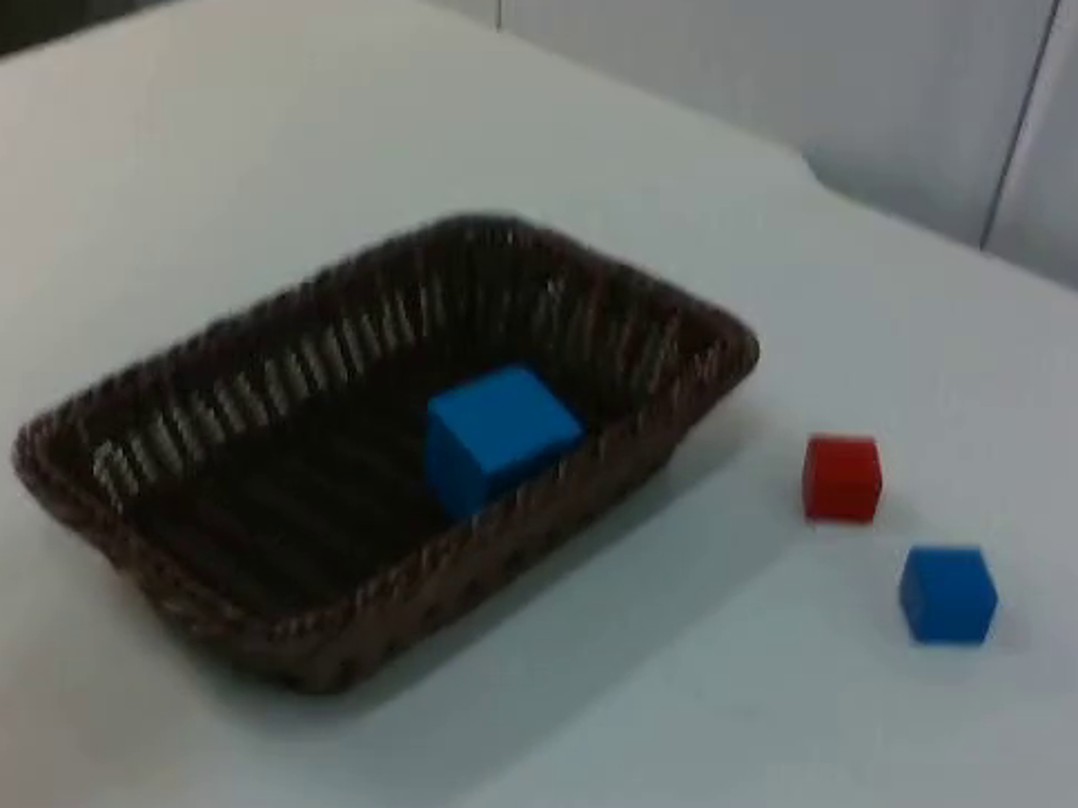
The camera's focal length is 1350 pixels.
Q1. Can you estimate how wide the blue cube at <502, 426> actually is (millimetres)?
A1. Just about 64 millimetres.

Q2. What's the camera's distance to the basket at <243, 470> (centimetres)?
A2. The basket at <243, 470> sits about 62.9 centimetres away.

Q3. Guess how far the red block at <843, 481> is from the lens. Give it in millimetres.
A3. Looks like 596 millimetres.

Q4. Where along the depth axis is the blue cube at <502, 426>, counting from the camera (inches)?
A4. I'd estimate 22.2 inches.

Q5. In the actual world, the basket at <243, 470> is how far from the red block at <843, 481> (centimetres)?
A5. About 26.8 centimetres apart.

